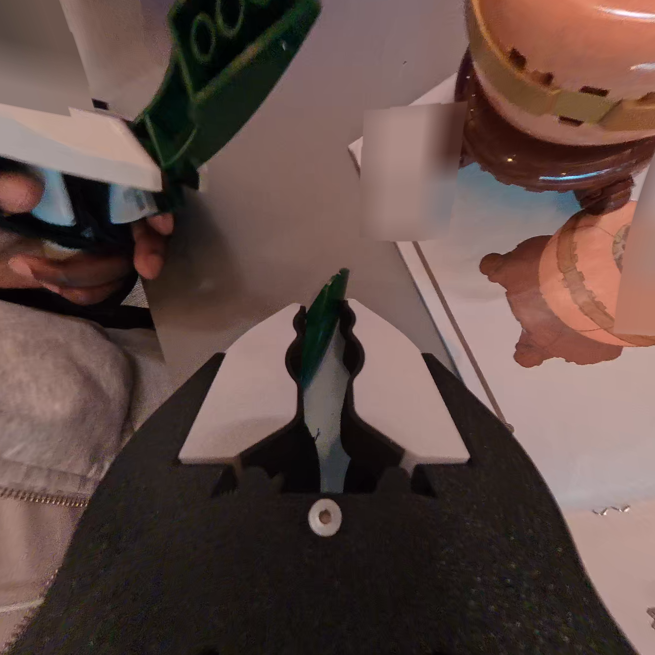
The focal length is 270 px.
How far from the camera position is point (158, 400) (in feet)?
0.707

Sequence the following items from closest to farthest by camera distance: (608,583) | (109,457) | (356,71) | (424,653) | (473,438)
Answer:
1. (424,653)
2. (473,438)
3. (608,583)
4. (356,71)
5. (109,457)

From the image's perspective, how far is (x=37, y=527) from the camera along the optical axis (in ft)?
0.449

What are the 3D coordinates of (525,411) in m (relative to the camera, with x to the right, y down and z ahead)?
(0.084, 0.036, 0.117)

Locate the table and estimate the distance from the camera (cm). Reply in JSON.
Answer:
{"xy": [269, 198], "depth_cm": 15.8}

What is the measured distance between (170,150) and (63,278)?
110 millimetres

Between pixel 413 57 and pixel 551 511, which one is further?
pixel 413 57

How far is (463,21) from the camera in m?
0.123

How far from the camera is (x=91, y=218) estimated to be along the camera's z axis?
0.415 feet

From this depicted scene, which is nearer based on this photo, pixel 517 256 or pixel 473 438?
pixel 473 438

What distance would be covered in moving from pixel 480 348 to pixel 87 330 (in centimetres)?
26.7

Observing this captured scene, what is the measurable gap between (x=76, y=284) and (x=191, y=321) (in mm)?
59

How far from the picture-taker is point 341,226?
14.6cm

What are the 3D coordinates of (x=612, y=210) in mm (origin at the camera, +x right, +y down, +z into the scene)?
(106, -43, 102)

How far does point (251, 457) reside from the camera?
0.208 feet

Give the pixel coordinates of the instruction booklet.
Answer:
(531, 443)

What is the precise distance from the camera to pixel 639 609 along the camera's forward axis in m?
0.110

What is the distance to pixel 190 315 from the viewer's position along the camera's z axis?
180 millimetres

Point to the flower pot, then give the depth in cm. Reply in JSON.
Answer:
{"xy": [567, 63], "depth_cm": 5.8}
